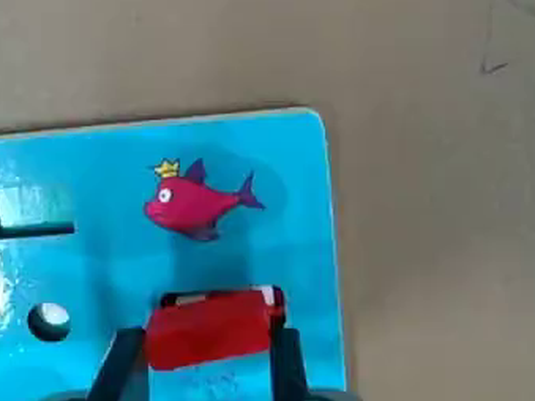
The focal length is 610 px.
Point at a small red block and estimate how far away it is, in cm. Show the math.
Location: (209, 329)
Opposite edges: (200, 300), (212, 359)
Size in pixels = √((212 - 200)² + (359 - 300)²) = 60 px
Real size ≈ 1.5 cm
Distance from the camera = focal length · real size / size in pixels = 610 · 1.5 / 60 = 15.2 cm
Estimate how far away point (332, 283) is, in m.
0.161
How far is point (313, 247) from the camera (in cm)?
15.9
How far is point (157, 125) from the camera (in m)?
0.153
